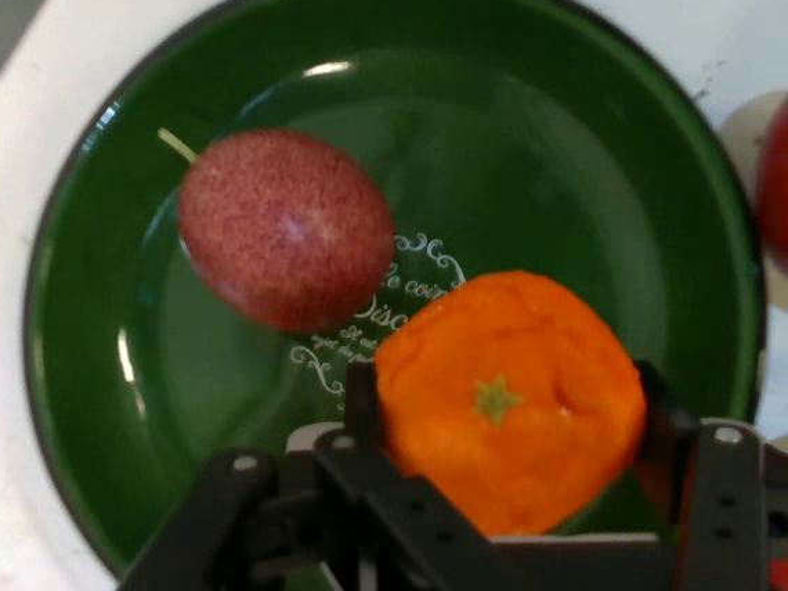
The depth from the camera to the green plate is 0.270 meters.
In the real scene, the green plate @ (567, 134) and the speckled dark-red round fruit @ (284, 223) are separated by 0.103 meters, point to point.
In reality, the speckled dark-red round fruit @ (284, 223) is 0.064 meters wide.
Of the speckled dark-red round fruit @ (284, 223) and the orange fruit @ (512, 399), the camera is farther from the speckled dark-red round fruit.
